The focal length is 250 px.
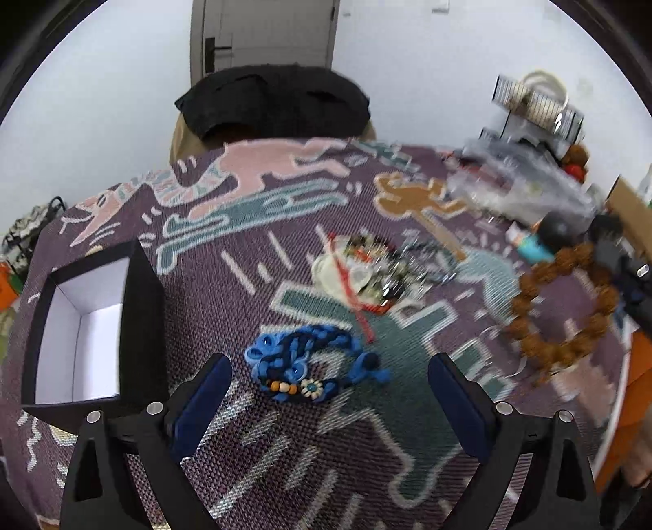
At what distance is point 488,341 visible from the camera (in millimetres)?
178

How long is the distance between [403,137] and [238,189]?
1.027 meters

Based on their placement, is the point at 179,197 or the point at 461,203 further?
the point at 461,203

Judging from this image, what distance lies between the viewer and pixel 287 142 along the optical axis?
13.82 inches

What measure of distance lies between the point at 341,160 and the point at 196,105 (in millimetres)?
347

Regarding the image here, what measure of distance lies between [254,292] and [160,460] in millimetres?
152

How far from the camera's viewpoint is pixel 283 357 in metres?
0.150

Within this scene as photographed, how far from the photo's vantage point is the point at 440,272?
0.226 metres

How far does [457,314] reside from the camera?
194 mm

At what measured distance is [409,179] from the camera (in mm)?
357

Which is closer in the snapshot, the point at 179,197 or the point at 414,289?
the point at 414,289

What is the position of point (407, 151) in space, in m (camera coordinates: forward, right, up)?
(0.431, 0.156, 0.262)

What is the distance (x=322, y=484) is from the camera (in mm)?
107

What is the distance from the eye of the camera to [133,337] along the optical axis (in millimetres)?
103

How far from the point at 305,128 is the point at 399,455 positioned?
59.5 cm

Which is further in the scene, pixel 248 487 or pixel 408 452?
pixel 408 452

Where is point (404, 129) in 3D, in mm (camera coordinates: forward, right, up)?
(975, 356, 722)
